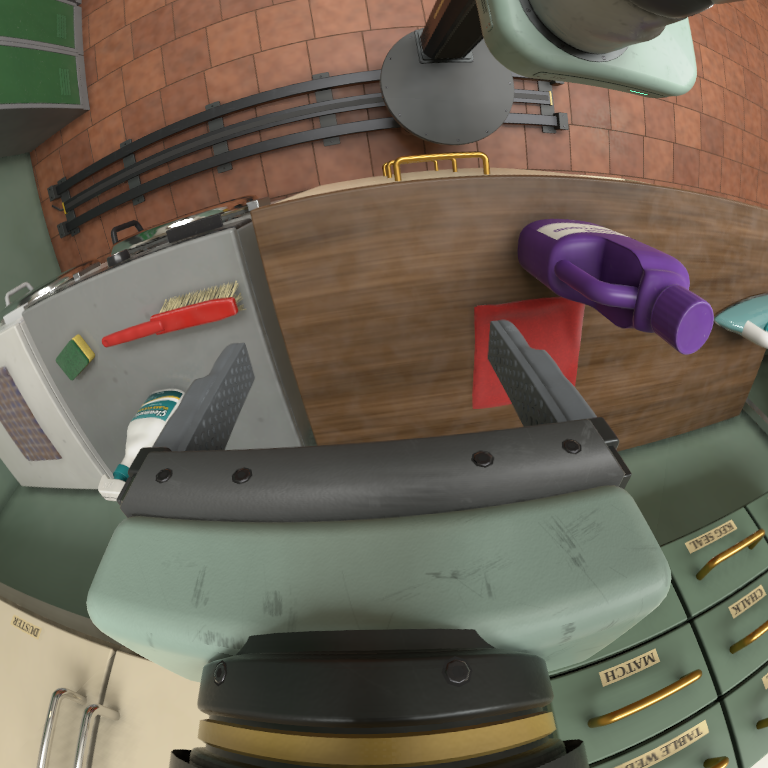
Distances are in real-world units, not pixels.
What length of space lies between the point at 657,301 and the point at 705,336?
6.2cm

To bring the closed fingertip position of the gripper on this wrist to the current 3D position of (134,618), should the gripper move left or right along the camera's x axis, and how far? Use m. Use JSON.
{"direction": "left", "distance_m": 0.035}

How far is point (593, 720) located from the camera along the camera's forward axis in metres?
0.20

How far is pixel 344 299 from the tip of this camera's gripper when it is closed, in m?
0.38

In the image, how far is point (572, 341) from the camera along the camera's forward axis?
1.880 feet

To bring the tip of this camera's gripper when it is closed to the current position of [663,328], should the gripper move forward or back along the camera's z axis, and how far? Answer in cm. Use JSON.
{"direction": "forward", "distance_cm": 10.4}

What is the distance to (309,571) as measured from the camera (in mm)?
52

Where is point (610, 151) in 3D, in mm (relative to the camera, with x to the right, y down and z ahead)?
(945, -970, 1094)

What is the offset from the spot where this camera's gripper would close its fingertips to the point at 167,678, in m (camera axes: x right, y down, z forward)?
(-0.204, 0.303, 0.064)

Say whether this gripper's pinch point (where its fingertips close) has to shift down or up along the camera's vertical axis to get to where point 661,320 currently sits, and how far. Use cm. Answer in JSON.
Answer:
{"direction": "up", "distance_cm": 4.4}

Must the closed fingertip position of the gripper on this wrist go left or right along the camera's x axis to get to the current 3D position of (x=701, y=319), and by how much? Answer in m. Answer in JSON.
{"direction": "right", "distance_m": 0.299}

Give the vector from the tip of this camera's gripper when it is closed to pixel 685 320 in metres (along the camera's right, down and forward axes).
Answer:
(0.275, -0.041, 0.079)

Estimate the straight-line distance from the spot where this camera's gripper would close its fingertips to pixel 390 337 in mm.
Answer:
405

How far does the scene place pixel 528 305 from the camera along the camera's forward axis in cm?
53.1

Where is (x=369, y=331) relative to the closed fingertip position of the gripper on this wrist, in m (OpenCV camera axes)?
(-0.015, -0.065, 0.393)

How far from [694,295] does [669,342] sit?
52mm

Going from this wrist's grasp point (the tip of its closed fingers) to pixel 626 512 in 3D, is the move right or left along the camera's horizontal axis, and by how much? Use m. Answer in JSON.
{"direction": "right", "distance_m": 0.052}

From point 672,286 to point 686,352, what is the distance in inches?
2.53

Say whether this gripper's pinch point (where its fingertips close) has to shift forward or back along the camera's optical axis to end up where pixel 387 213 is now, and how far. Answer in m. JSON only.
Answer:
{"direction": "forward", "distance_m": 0.294}

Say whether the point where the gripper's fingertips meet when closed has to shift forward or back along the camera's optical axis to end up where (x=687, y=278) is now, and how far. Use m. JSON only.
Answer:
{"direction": "forward", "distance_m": 0.135}
